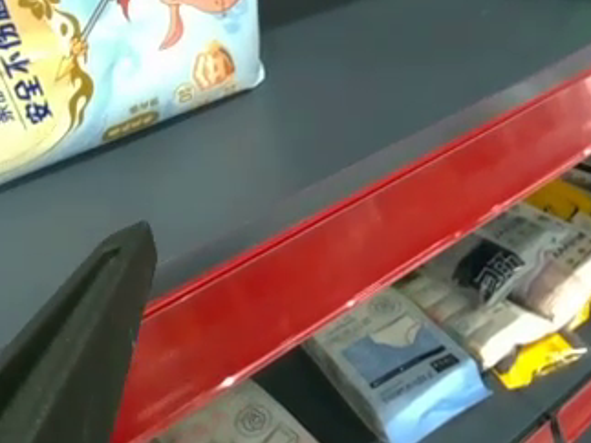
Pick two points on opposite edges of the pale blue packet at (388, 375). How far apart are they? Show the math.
Actual size ≈ 12.4 cm
Edge pixels: (351, 404), (444, 332)
Apparent size = sqrt((444 - 351)^2 + (404 - 332)^2) = 118 px
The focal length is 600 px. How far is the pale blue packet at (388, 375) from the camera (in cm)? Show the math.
Depth = focal length * actual size / apparent size = 600 * 12.4 / 118 = 63.1 cm
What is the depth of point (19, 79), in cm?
21.3
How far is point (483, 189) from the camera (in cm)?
26.2
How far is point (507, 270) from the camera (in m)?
0.649
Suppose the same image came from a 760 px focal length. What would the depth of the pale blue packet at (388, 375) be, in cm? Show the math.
Depth = focal length * actual size / apparent size = 760 * 12.4 / 118 = 79.9 cm
